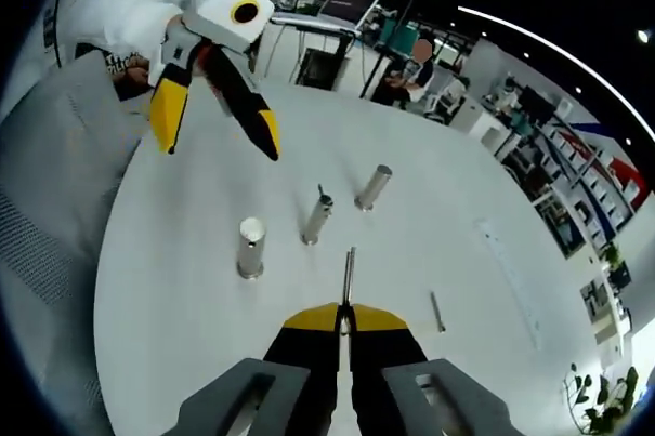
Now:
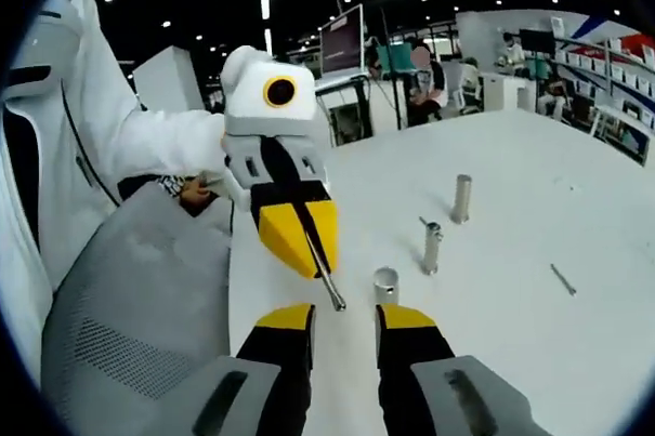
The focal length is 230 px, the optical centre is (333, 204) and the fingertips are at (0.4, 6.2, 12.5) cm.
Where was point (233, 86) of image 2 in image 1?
out of view
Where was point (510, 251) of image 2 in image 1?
[394, 261]
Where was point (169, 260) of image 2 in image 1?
[84, 134]
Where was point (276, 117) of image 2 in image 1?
[229, 30]
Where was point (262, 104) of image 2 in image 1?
[226, 15]
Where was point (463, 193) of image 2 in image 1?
[377, 183]
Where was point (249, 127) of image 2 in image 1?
[203, 27]
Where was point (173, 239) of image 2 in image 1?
[95, 115]
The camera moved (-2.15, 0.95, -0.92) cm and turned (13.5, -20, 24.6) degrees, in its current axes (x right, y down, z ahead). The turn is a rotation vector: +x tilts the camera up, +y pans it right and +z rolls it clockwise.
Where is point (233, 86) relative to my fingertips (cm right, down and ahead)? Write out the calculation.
In image 1: out of view, so can't triangulate
Estimated depth ≈ 16.2 cm
Right of the camera ≈ -8.4 cm
Down from the camera ≈ -10.0 cm
From the fingertips = (right, down, depth) − fingertips = (-8.4, -10.0, 16.2) − (0.4, 6.2, 12.5) = (-8.8, -16.2, 3.7) cm
Is that point where the fingertips would close? no
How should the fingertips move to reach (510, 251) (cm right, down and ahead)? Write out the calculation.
In image 1: (394, 261)
Lens distortion: too large to triangulate
Estimated depth ≈ 21.3 cm
Right of the camera ≈ 21.3 cm
Down from the camera ≈ 5.7 cm
From the fingertips = (right, down, depth) − fingertips = (21.3, 5.7, 21.3) − (0.4, 6.2, 12.5) = (20.9, -0.5, 8.8) cm
Is that point where the fingertips would close? no
